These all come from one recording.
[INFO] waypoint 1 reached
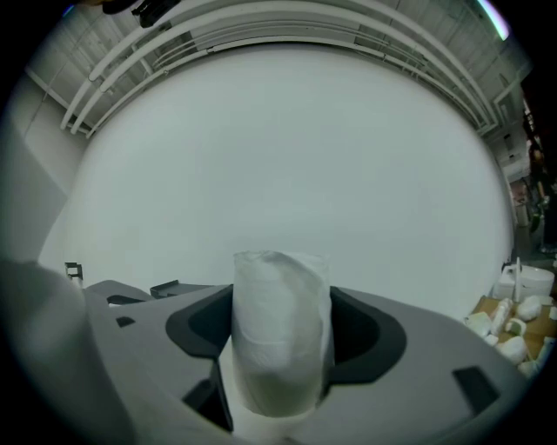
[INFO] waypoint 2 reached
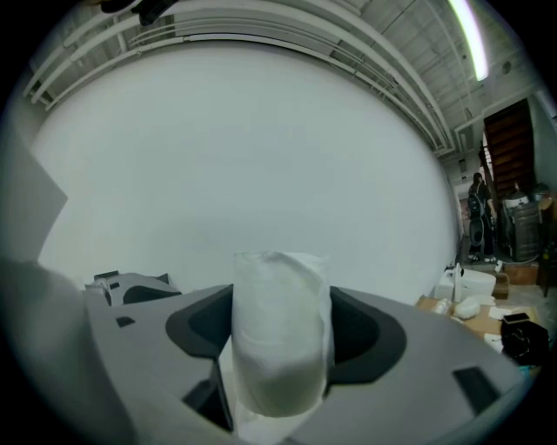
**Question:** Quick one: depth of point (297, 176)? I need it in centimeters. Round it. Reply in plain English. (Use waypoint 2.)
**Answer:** About 36 cm from the camera.

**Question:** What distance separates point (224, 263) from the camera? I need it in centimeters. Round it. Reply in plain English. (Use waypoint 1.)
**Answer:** I'd say 26 cm.

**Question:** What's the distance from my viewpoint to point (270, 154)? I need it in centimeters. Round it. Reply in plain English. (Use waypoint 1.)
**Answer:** It's about 29 cm away.

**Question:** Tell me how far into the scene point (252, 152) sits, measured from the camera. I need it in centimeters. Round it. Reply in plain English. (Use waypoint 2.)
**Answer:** The depth is 33 cm.

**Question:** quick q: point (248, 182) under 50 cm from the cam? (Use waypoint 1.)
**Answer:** Yes

